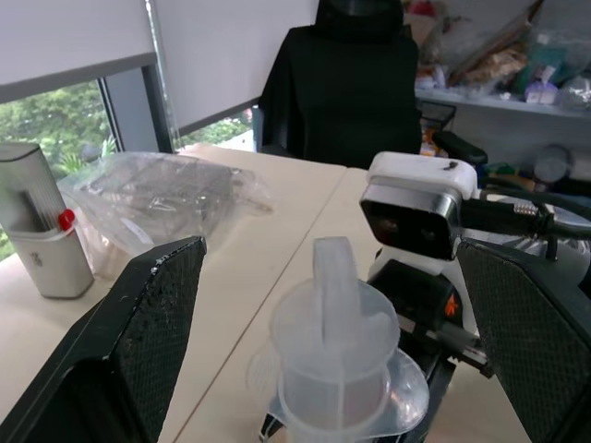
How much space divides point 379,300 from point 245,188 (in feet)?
1.59

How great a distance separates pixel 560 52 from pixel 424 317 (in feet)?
5.32

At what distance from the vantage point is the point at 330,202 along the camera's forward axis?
2.016 feet

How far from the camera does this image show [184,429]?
29.6 cm

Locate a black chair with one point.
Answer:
[355,75]

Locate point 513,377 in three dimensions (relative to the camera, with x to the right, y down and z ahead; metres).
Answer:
(0.046, 0.033, 0.076)

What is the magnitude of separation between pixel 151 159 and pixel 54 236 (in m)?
0.18

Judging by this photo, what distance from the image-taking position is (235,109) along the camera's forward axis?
119.4 centimetres

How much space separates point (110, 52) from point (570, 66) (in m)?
1.53

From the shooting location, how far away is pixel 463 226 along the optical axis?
0.16 meters

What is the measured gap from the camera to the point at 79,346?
0.06m

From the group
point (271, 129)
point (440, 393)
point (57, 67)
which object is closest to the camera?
point (440, 393)

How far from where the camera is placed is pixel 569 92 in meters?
1.28

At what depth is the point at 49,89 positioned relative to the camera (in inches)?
27.74

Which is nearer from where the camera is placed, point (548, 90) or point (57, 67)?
point (57, 67)

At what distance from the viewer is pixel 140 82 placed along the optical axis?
90.2 cm

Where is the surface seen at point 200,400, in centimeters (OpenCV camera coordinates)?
(-8.3, 15.6, 31.9)

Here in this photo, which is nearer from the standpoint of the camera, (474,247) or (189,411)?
(474,247)
